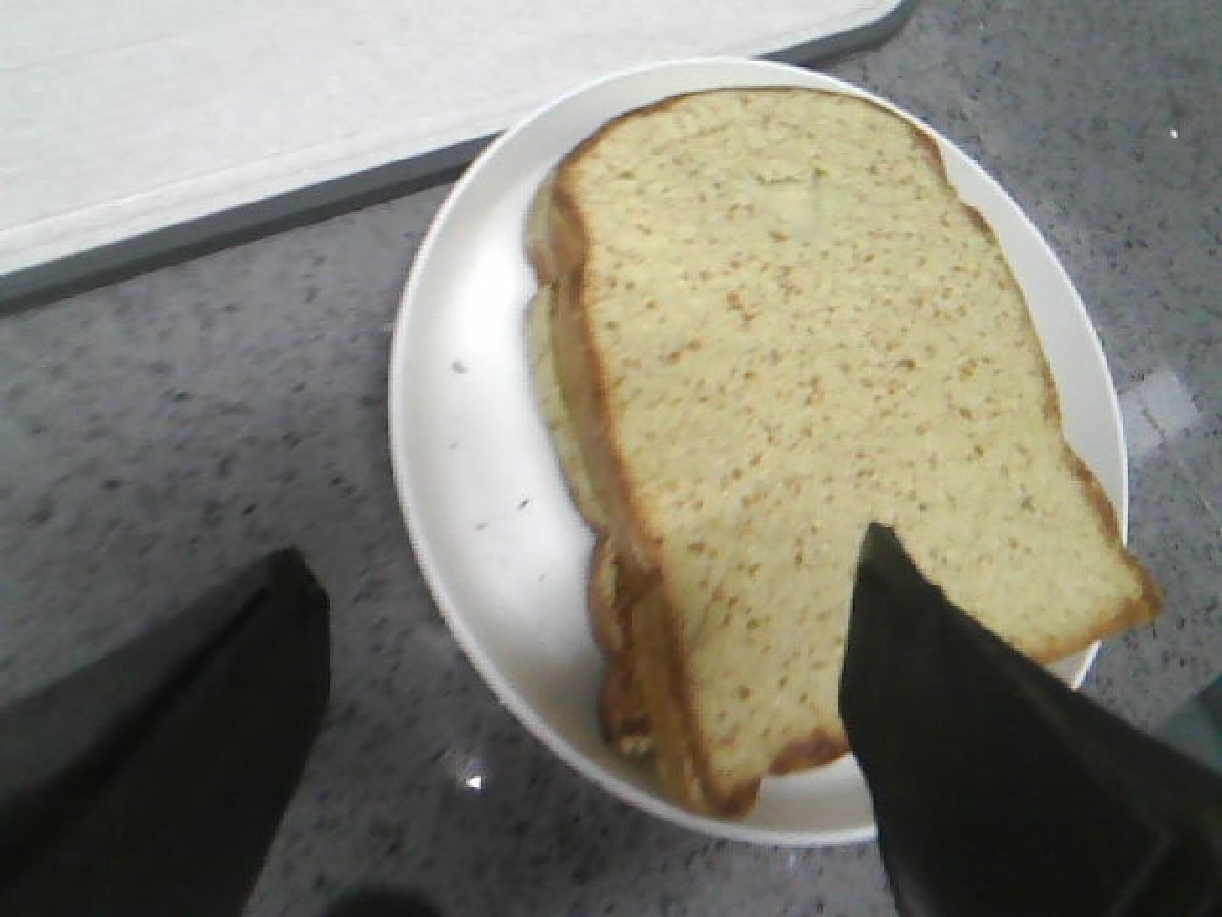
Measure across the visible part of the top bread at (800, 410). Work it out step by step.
True span ≈ 11.4 cm
Edge pixels: (583, 508), (1025, 309)
Span in the image = sqrt((1025 - 583)^2 + (508 - 309)^2) = 485 px
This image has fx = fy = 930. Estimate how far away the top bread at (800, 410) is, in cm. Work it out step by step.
Depth = focal length * true span / span in the image = 930 * 11.4 / 485 = 21.9 cm
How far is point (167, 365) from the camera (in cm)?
20.0
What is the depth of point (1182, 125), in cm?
31.5
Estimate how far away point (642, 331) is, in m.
0.190
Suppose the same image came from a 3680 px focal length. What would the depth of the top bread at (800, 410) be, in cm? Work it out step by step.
Depth = focal length * true span / span in the image = 3680 * 11.4 / 485 = 86.5 cm
